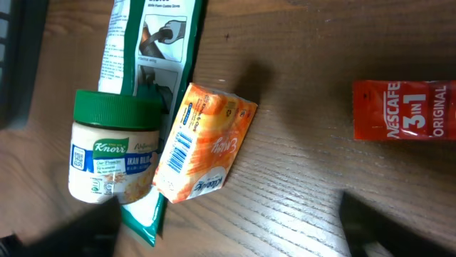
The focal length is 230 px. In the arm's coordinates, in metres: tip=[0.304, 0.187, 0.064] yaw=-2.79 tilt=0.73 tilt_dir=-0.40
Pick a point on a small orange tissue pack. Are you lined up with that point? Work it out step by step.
Small orange tissue pack: pixel (203, 143)
Going straight down, the gripper lands at: (286, 182)
Error right in the picture ≈ -0.035 m
Error up in the picture ≈ 0.028 m
Picture right, in the arm's axes = (cos(yaw), sin(yaw)) = (cos(-2.79), sin(-2.79)) = (-0.939, -0.344)
Picture up, in the arm's axes = (-sin(yaw), cos(yaw)) = (0.344, -0.939)
Move = error right * picture right + error up * picture up = -0.035 * (-0.939, -0.344) + 0.028 * (0.344, -0.939) = (0.042, -0.014) m
Goal = tip + move = (0.304, 0.187) + (0.042, -0.014) = (0.346, 0.173) m
Length of the move = sqrt(0.042^2 + (-0.014)^2) = 0.044 m
Lined up (within 0.02 m)? 0.044 >= 0.02, so no
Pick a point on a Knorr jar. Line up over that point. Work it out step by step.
Knorr jar: pixel (110, 145)
Going straight down, the gripper lands at: (286, 182)
Error right in the picture ≈ -0.108 m
Error up in the picture ≈ 0.025 m
Picture right, in the arm's axes = (cos(yaw), sin(yaw)) = (cos(-2.79), sin(-2.79)) = (-0.939, -0.344)
Picture up, in the arm's axes = (-sin(yaw), cos(yaw)) = (0.344, -0.939)
Move = error right * picture right + error up * picture up = -0.108 * (-0.939, -0.344) + 0.025 * (0.344, -0.939) = (0.110, 0.014) m
Goal = tip + move = (0.304, 0.187) + (0.110, 0.014) = (0.414, 0.201) m
Length of the move = sqrt(0.110^2 + 0.014^2) = 0.111 m
Lined up before moving (within 0.02 m)? 0.111 >= 0.02, so no
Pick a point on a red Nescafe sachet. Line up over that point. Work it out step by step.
Red Nescafe sachet: pixel (406, 108)
Going straight down, the gripper lands at: (286, 182)
Error right in the picture ≈ 0.066 m
Error up in the picture ≈ 0.046 m
Picture right, in the arm's axes = (cos(yaw), sin(yaw)) = (cos(-2.79), sin(-2.79)) = (-0.939, -0.344)
Picture up, in the arm's axes = (-sin(yaw), cos(yaw)) = (0.344, -0.939)
Move = error right * picture right + error up * picture up = 0.066 * (-0.939, -0.344) + 0.046 * (0.344, -0.939) = (-0.046, -0.066) m
Goal = tip + move = (0.304, 0.187) + (-0.046, -0.066) = (0.258, 0.121) m
Length of the move = sqrt((-0.046)^2 + (-0.066)^2) = 0.080 m
Lined up before moving (within 0.02 m)? 0.080 >= 0.02, so no
